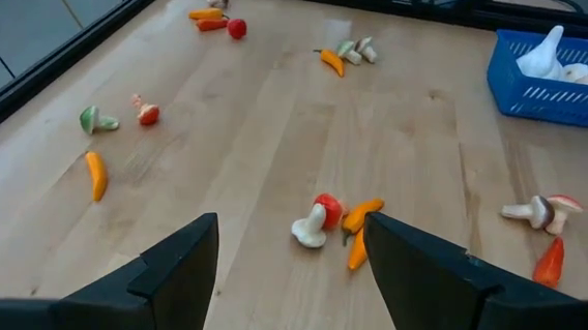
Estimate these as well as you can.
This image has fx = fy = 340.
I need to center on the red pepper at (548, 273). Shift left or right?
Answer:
right
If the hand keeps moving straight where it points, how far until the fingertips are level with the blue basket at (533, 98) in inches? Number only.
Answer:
11.2
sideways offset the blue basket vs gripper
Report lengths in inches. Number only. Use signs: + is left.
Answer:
-11.7
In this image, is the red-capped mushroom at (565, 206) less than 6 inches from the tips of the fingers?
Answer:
No
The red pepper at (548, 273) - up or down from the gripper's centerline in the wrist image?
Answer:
down
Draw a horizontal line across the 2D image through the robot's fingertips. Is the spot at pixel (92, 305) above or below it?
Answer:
Below
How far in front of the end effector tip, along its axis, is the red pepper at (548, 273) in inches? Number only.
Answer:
4.8
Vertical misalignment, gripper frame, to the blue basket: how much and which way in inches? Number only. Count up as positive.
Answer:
0.4
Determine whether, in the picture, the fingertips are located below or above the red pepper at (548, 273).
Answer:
Above
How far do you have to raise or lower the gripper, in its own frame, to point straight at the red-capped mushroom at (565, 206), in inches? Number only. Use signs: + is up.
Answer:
-2.6
